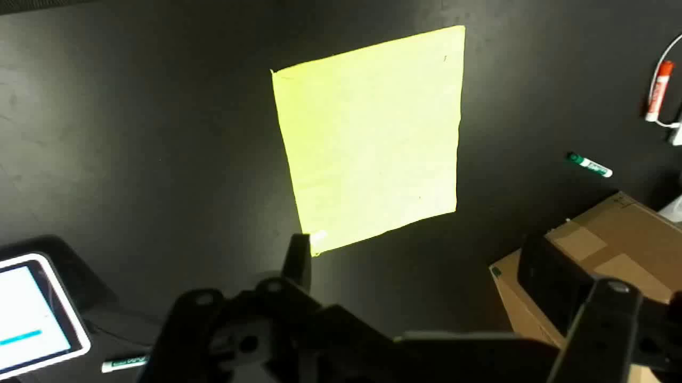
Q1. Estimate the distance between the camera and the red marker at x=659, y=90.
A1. approx. 762 millimetres

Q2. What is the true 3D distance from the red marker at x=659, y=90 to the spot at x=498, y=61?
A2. approx. 370 millimetres

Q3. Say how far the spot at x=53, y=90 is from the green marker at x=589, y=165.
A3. approx. 946 millimetres

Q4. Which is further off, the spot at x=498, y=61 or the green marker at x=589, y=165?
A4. the green marker at x=589, y=165

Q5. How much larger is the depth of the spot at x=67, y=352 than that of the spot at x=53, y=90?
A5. approx. 167 millimetres

